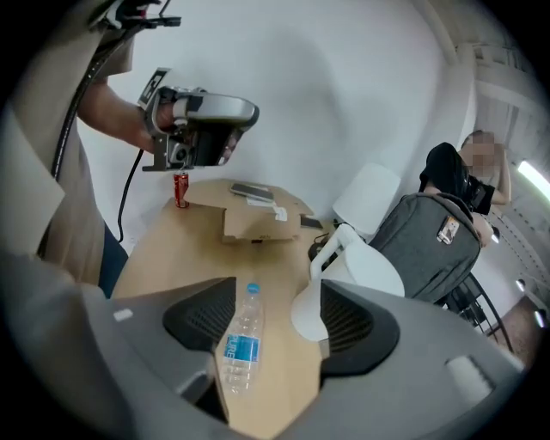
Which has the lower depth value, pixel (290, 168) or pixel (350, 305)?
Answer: pixel (350, 305)
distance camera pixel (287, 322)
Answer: 27.5 centimetres
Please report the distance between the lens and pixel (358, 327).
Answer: 4.8 centimetres
